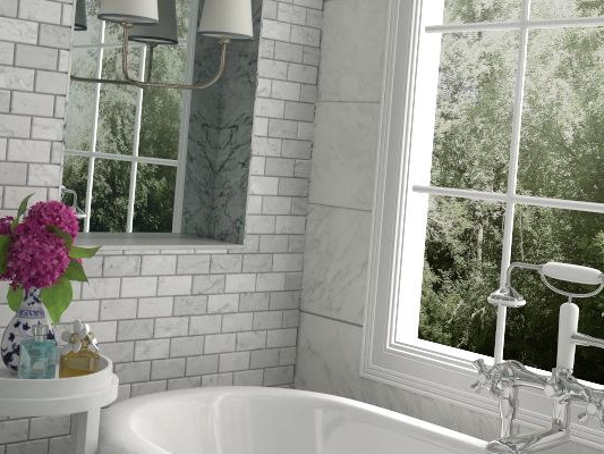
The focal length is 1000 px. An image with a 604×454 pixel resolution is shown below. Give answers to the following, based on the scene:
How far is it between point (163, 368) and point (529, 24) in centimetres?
157

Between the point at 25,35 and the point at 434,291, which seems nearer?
the point at 25,35

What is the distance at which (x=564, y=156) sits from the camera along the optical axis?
8732mm

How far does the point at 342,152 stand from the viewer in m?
3.47

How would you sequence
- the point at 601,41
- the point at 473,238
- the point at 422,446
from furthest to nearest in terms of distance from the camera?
the point at 473,238, the point at 601,41, the point at 422,446

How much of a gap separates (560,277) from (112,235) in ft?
4.83

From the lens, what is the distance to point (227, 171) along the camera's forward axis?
11.5 feet

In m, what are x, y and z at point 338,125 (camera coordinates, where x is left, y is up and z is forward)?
(-0.13, 0.35, 3.49)

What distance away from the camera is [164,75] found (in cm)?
337

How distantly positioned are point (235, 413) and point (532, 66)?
667 cm

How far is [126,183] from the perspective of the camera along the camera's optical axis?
10.9ft

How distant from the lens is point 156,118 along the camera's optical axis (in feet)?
11.1

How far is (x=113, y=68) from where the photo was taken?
324 centimetres

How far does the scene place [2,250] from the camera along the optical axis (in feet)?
8.46

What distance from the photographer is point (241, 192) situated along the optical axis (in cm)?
344

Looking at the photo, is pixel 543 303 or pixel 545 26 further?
pixel 543 303

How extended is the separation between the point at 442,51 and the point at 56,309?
768 centimetres

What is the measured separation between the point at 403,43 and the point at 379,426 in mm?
1220

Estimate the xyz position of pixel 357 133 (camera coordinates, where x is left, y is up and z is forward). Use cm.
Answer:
(-19, 32, 342)

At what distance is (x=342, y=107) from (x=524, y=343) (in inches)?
239

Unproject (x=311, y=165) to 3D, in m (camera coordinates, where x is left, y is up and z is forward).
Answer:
(-0.03, 0.22, 3.60)

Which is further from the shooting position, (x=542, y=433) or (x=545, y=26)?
(x=545, y=26)

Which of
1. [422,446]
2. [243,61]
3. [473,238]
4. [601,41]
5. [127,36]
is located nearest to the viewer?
[422,446]
